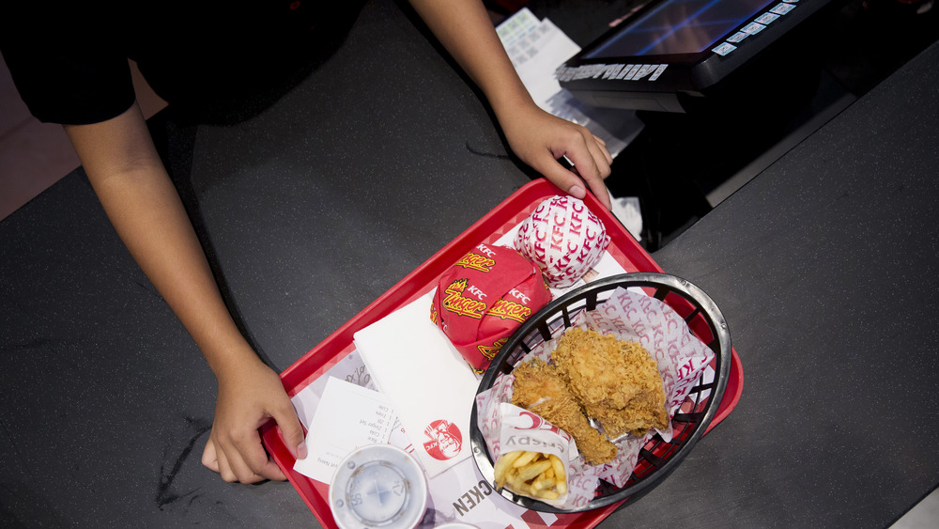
Please tell me the depth of the black wire basket located at (682, 421) as seen from the camera. (in m) Answer: about 0.515 m
What gripper opening do I need for the wrapped burger in red wrapper located at (486, 301) (m)? Answer: about 0.095 m
Determine the physical width of the black wire basket located at (682, 421). (in m) Answer: about 0.167 m
Distance, the wrapped burger in red wrapper located at (486, 301) to the fried chicken piece located at (612, 381) (m)? Answer: about 0.119 m
Camera distance of the wrapped burger in red wrapper located at (486, 301) (m)? Answer: about 0.513 m
